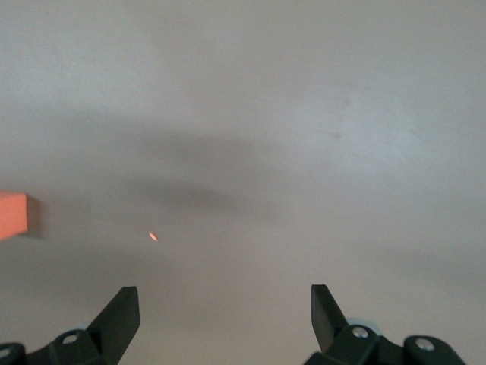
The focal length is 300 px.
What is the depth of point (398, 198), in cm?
40.6
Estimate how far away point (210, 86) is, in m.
0.403
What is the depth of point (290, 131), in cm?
40.4
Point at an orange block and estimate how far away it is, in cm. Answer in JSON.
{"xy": [12, 201], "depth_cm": 43.4}
